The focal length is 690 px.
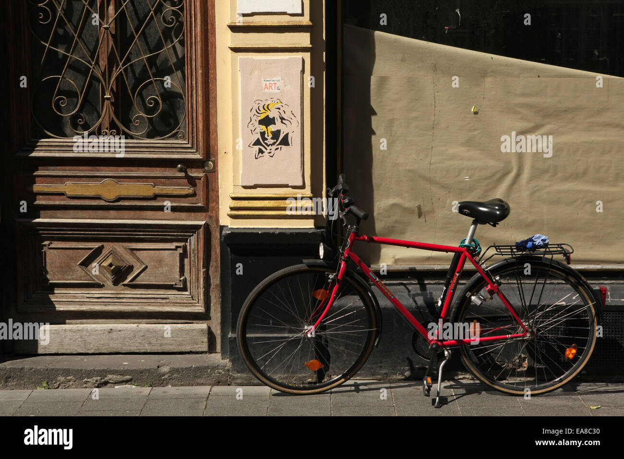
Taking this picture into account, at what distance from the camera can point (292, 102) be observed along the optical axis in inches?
180

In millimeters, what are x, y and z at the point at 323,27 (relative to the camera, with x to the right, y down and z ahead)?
(75, -1337, 4594)

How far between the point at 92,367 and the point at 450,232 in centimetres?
268

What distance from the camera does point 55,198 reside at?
4.91 m

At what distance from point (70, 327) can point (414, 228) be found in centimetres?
256

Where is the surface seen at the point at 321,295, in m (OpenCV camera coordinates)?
(0.06, 0.42, 4.39)

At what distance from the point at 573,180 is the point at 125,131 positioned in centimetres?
320

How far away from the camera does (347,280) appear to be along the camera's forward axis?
14.3ft

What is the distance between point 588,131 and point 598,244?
810mm

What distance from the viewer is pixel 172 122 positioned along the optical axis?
489 cm

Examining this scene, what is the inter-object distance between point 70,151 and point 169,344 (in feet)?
5.03

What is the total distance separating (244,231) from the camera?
4.63 meters

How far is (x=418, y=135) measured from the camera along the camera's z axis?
489cm

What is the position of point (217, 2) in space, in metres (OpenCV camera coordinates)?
(-0.63, -1.51, 4.61)

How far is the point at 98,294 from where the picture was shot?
4.95 m

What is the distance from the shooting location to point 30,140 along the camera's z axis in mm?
4887

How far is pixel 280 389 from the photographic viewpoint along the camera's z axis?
4.52 metres

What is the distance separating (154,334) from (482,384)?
2314mm
